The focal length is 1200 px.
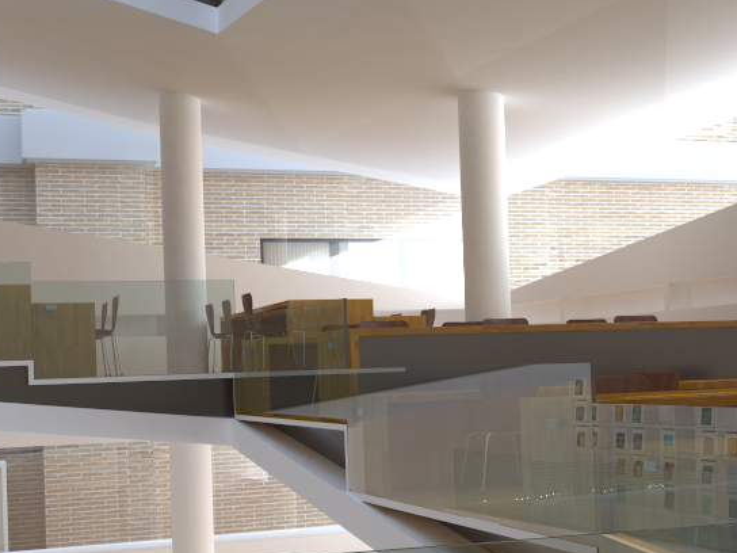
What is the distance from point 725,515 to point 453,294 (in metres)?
11.5

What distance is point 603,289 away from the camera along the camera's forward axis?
41.0 feet

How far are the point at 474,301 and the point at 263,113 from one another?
137 inches

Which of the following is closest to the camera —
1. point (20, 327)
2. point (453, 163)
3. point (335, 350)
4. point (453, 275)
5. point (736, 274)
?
point (335, 350)

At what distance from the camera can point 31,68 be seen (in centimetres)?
1289

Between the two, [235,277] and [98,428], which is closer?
[98,428]

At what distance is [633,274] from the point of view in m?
11.9

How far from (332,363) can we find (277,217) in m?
7.40

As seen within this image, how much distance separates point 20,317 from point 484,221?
4.16 m

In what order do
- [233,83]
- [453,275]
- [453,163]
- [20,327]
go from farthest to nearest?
[453,275] > [453,163] > [233,83] > [20,327]

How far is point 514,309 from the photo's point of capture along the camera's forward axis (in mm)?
15163

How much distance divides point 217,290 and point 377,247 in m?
5.62

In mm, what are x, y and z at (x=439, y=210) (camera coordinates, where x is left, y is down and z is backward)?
(-929, -852, -15699)

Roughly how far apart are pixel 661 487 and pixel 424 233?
11.2m

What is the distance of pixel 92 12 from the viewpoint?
10367 mm

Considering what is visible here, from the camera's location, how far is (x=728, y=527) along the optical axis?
388 cm

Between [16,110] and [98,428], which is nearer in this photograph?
[98,428]

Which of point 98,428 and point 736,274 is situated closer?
point 98,428

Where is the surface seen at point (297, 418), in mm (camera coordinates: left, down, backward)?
(522, 1041, -8806)

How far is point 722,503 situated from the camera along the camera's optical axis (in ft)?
13.7

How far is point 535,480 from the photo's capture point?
17.7 feet

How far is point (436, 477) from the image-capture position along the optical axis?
20.8ft

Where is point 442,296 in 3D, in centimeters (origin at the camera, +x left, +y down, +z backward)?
(-95, 25, -1535)
